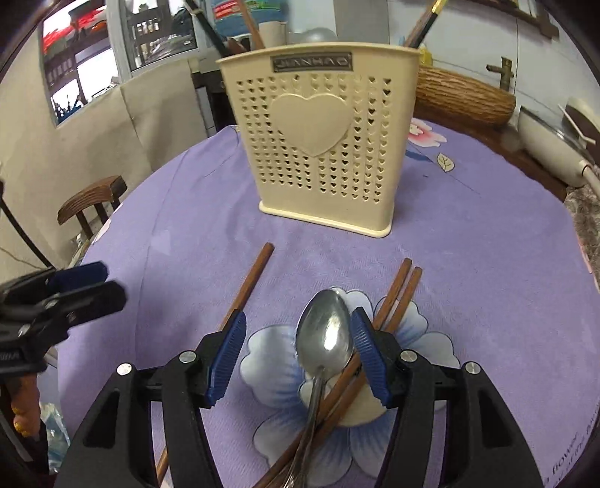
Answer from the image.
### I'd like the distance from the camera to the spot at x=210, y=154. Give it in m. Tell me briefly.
The spot at x=210, y=154 has a depth from the camera of 0.35 m.

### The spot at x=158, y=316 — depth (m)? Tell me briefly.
In camera coordinates, the spot at x=158, y=316 has a depth of 0.16 m.

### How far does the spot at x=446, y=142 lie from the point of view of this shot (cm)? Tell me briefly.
The camera sees the spot at x=446, y=142 at a depth of 33 cm.

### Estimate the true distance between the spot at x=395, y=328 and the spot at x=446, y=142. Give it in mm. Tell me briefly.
The spot at x=395, y=328 and the spot at x=446, y=142 are 386 mm apart.

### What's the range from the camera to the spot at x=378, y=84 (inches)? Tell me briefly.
From the viewpoint of this photo, the spot at x=378, y=84 is 4 in away.

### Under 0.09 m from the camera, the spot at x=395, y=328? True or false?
False

